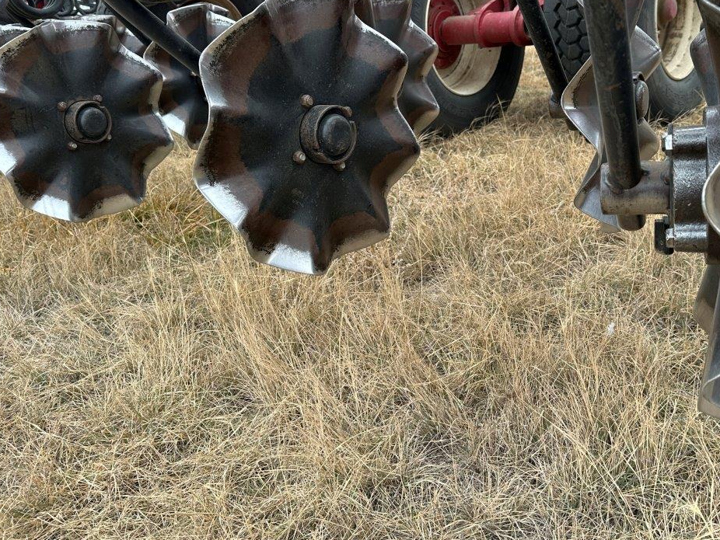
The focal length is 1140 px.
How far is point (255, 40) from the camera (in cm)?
254.5
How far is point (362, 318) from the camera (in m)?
3.29
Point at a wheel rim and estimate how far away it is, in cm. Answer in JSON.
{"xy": [676, 18], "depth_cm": 486.3}
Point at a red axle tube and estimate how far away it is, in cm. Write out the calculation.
Location: (484, 27)
Edges: (436, 32), (525, 23)
Size in the image = sqrt((525 - 436)^2 + (32 - 23)^2) = 89 px
Real size ≈ 36.0 cm
Depth = focal length * real size / size in the image = 1140 * 36.0 / 89 = 461.1 cm
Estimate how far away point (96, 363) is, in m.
3.32
